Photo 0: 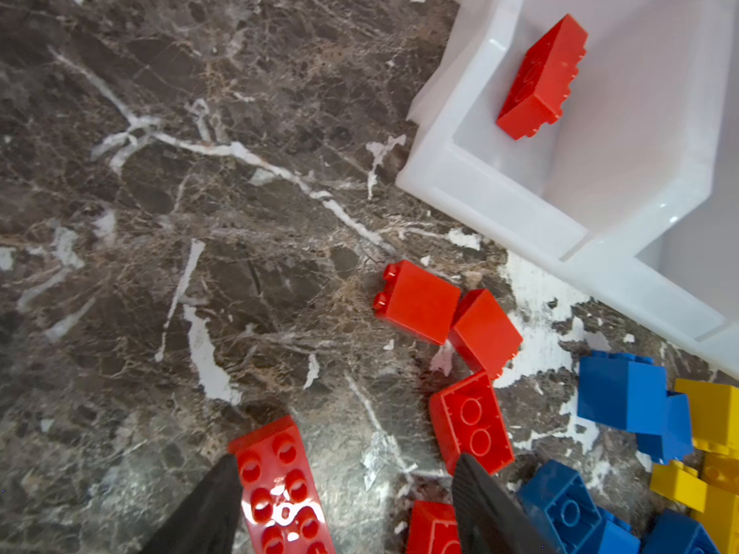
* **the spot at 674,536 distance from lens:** 234 millimeters.
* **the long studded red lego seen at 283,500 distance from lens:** 141 millimeters.
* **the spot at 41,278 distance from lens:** 132 millimeters.
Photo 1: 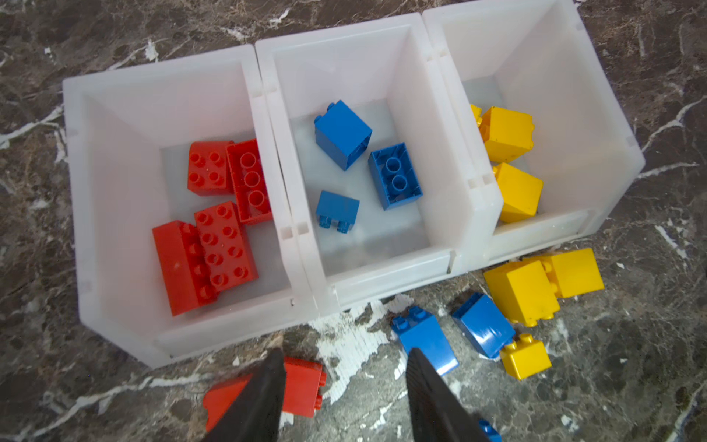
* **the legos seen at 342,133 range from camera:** 207 millimeters.
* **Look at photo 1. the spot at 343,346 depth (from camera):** 213 millimeters.
